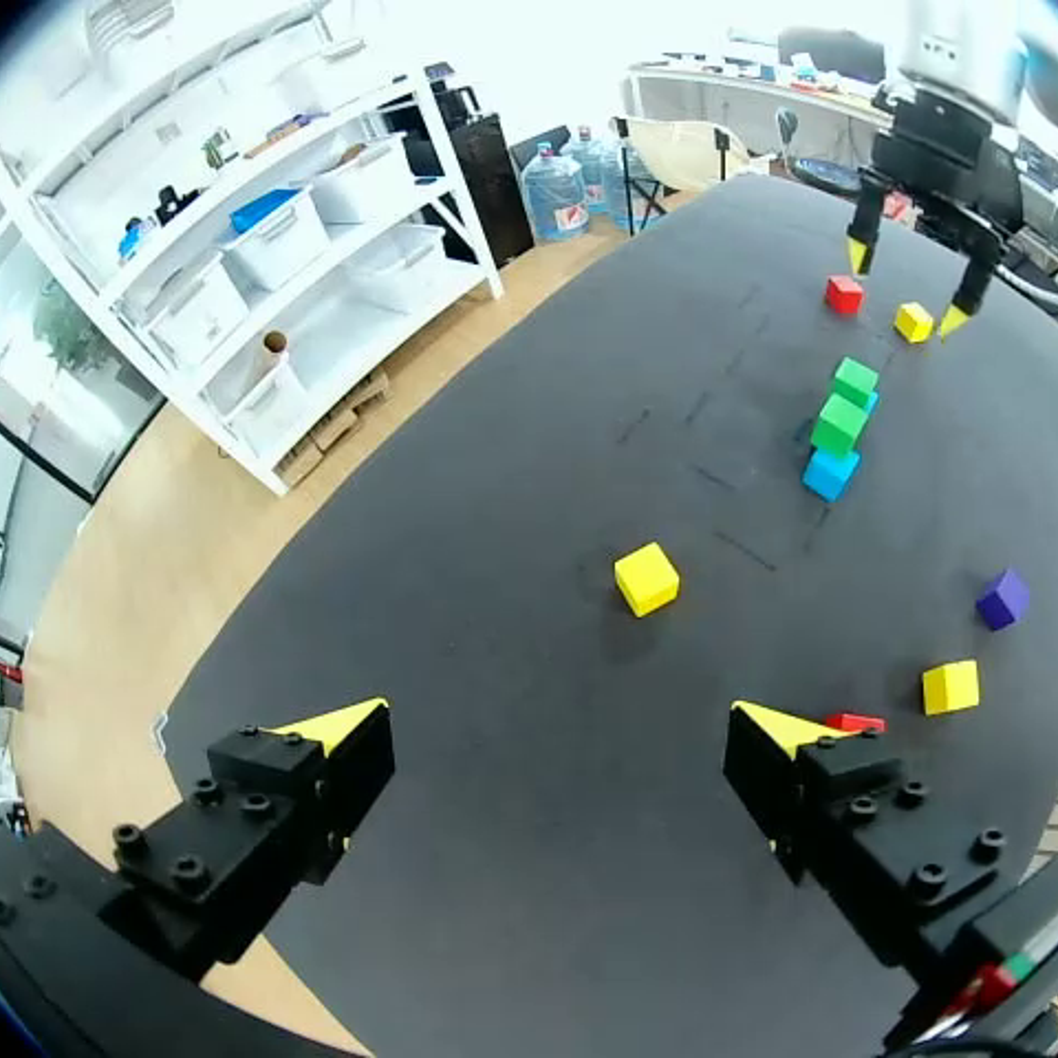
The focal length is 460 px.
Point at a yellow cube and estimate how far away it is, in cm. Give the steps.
Pixel: (646, 574)
Opposite edges: (632, 552), (661, 604)
Apparent size = √((661 - 632)² + (604 - 552)²) = 60 px
Actual size ≈ 3.7 cm
Depth = focal length × actual size / apparent size = 460 × 3.7 / 60 = 28.4 cm
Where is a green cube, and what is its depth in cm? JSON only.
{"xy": [840, 419], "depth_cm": 26.4}
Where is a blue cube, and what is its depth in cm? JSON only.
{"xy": [827, 474], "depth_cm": 28.6}
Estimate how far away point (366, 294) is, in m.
1.501
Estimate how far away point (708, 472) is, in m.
0.332
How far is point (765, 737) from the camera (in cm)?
8.6
